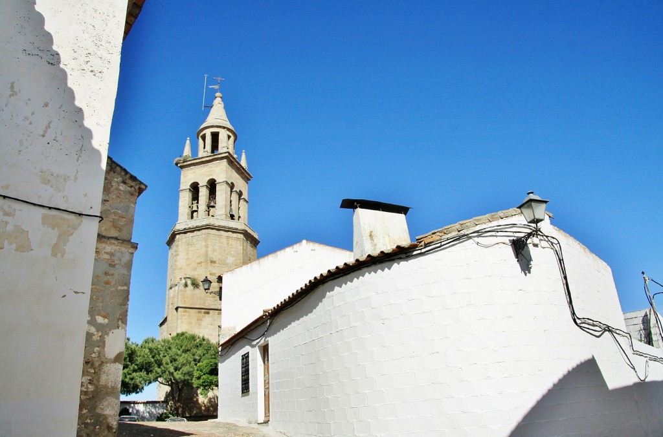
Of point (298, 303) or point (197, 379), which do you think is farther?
point (197, 379)

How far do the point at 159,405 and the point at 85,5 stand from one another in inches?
904

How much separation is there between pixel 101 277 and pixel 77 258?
4.03ft

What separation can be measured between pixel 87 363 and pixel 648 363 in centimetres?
1076

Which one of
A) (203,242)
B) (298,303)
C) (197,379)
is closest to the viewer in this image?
(298,303)

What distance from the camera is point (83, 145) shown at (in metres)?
6.25

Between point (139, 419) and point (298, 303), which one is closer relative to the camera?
point (298, 303)

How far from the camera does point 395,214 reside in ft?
40.5

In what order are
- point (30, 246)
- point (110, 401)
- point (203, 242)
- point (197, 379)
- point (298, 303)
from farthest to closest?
point (203, 242), point (197, 379), point (298, 303), point (110, 401), point (30, 246)

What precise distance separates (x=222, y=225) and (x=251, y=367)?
663 inches

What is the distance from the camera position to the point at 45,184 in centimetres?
575

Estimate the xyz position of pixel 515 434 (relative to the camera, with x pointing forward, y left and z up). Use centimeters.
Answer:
(694, -266, -312)

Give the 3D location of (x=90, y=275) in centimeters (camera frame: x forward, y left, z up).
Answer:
(580, 291, -69)

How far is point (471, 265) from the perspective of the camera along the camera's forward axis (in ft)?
25.8

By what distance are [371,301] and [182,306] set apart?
67.5 ft

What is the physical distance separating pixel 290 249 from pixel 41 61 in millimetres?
13645

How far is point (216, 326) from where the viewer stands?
26891mm

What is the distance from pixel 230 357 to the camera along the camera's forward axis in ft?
50.3

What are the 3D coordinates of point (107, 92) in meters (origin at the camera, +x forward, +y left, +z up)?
(6.80, 3.17, 1.78)

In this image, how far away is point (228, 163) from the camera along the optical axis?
102 ft

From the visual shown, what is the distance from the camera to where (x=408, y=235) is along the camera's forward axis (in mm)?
12219

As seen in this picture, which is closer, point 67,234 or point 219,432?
point 67,234

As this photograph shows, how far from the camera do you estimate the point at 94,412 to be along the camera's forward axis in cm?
620
